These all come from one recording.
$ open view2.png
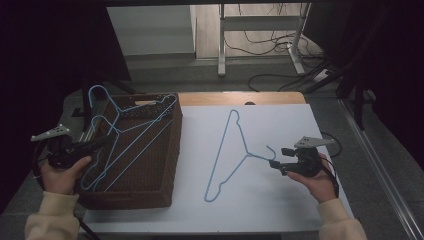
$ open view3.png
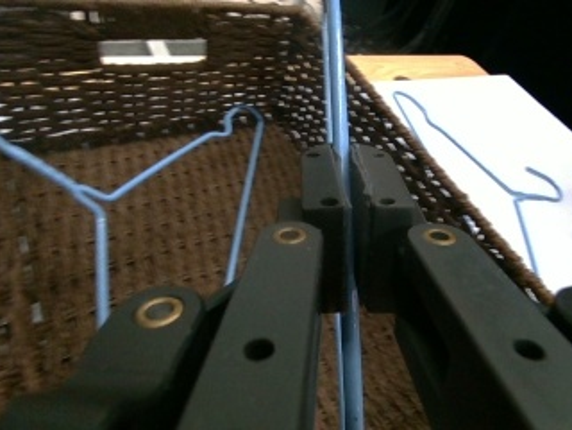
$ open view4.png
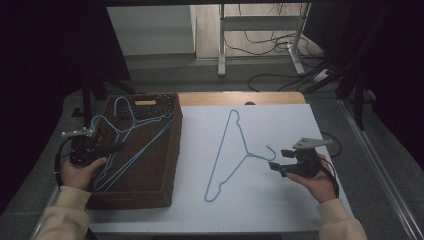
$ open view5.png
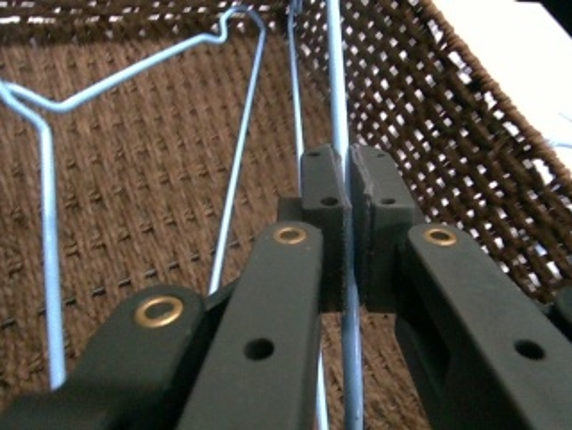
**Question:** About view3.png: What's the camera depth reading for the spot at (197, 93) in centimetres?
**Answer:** 37.0 cm

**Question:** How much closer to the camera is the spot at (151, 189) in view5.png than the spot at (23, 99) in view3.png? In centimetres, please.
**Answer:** 7.1 cm

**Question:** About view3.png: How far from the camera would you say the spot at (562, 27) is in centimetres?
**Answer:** 117.9 cm

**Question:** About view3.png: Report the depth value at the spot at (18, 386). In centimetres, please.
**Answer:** 18.5 cm

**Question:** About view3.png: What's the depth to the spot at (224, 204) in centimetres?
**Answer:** 33.8 cm

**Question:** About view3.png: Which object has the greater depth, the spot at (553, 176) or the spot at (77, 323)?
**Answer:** the spot at (553, 176)

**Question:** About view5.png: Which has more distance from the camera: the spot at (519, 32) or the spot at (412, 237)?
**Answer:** the spot at (519, 32)

